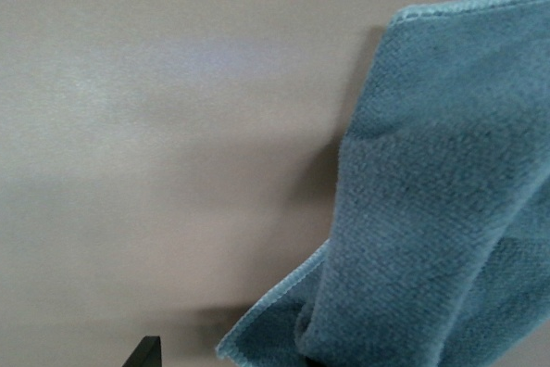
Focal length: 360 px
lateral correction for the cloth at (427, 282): Right.
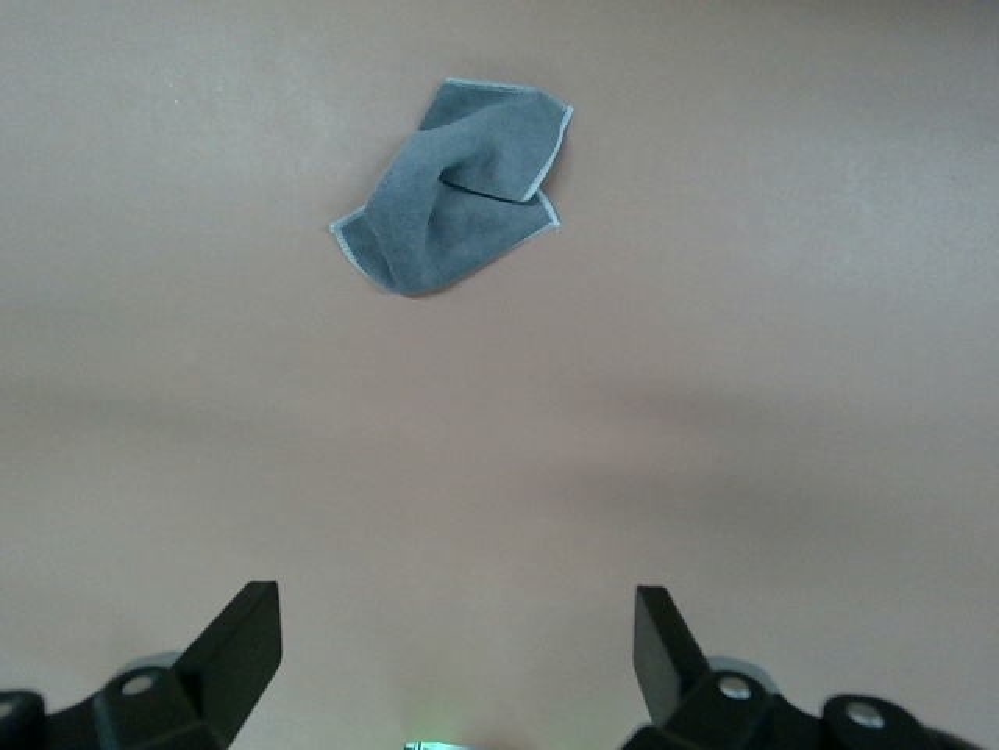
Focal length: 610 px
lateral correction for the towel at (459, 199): Left.
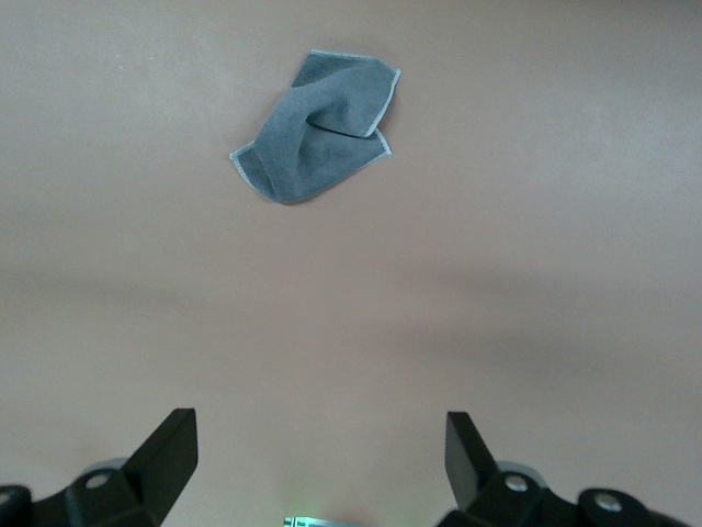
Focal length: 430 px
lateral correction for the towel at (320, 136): Left.
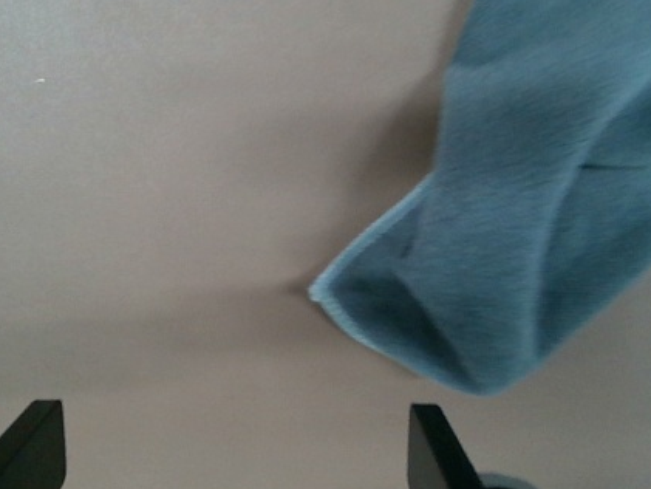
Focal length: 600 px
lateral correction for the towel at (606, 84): Right.
